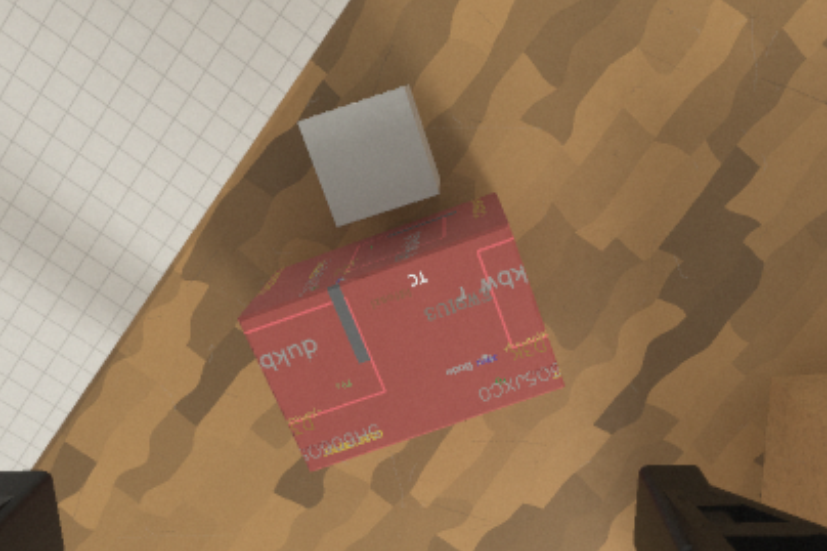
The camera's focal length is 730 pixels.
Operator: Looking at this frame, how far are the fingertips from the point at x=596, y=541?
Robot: Around 15cm
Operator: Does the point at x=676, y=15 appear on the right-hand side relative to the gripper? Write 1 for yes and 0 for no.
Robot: 1
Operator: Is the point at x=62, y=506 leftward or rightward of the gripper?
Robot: Left
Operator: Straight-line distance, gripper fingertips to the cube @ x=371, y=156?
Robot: Around 9cm
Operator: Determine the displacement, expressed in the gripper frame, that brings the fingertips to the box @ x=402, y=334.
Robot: 0cm right; 1cm up; 6cm forward
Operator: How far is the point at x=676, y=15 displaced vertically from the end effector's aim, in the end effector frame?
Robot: 8cm up
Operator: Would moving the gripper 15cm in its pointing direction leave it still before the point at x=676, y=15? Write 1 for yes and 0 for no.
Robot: 0
